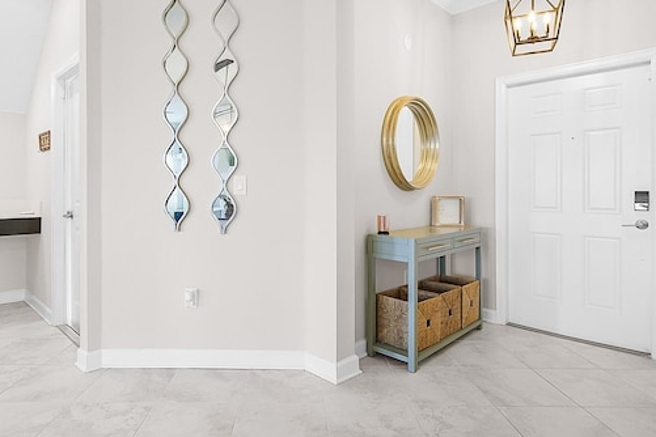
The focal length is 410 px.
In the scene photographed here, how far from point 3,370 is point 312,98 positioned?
256 cm

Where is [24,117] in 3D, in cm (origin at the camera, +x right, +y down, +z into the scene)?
(-308, -103, 391)

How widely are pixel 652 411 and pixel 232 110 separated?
2781 millimetres

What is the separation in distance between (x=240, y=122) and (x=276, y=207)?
580mm

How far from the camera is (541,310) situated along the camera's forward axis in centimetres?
346

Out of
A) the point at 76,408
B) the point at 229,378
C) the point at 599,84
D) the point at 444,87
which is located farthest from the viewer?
the point at 444,87

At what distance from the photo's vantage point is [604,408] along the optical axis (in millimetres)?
2262

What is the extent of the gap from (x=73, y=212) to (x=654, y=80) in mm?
4334

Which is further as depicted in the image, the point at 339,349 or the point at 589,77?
the point at 589,77

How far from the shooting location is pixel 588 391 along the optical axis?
2.45m

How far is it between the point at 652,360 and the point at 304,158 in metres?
2.66

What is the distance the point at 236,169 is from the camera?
2.52 meters

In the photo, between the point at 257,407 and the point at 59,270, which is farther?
the point at 59,270

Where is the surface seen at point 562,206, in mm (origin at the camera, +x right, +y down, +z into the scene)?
(1814, -106, 3319)

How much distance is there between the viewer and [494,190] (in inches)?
141

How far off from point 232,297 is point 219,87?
133 centimetres

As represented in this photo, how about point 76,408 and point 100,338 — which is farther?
point 100,338

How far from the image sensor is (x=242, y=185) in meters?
2.53

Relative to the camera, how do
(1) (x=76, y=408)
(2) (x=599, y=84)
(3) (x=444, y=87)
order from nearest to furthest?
(1) (x=76, y=408) → (2) (x=599, y=84) → (3) (x=444, y=87)

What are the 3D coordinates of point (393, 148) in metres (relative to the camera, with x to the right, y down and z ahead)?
(0.49, -0.53, 3.10)

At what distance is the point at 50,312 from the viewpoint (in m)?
3.38

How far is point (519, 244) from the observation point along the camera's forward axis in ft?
11.6

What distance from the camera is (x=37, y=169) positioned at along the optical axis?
3610mm
